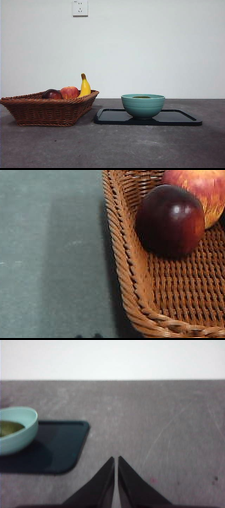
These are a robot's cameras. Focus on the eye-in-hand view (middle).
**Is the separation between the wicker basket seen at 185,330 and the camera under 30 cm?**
yes

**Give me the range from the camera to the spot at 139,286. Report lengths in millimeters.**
~238 mm

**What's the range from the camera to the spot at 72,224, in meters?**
~0.430 m

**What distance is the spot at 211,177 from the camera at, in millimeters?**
~380 mm

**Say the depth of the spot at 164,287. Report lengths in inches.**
~12.9 in

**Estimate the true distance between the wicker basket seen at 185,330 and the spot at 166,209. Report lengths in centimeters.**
~14.8 cm

